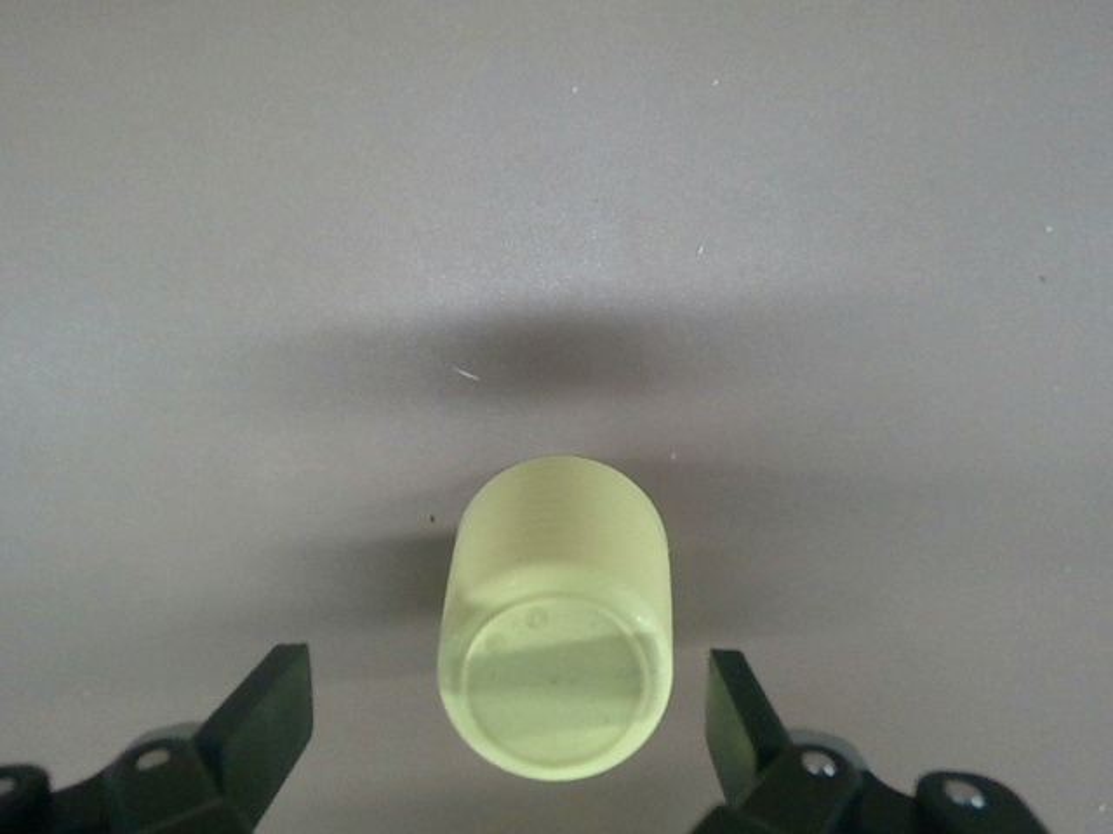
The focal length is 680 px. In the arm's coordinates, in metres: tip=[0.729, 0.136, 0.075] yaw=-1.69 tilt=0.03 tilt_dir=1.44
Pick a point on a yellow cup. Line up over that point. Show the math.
Yellow cup: pixel (553, 664)
Where the gripper would land: (516, 664)
Error right in the picture ≈ 0.010 m
Error up in the picture ≈ 0.004 m
Picture right, in the arm's axes = (cos(yaw), sin(yaw)) = (cos(-1.69), sin(-1.69)) = (-0.119, -0.993)
Picture up, in the arm's axes = (-sin(yaw), cos(yaw)) = (0.993, -0.119)
Move = error right × picture right + error up × picture up = 0.010 × (-0.119, -0.993) + 0.004 × (0.993, -0.119) = (0.003, -0.010) m
New position = tip + move = (0.729, 0.136) + (0.003, -0.010) = (0.732, 0.126) m
Length of the move = √(0.003² + (-0.010)²) = 0.010 m
Already lined up (within 0.02 m)? 0.010 < 0.02, so yes
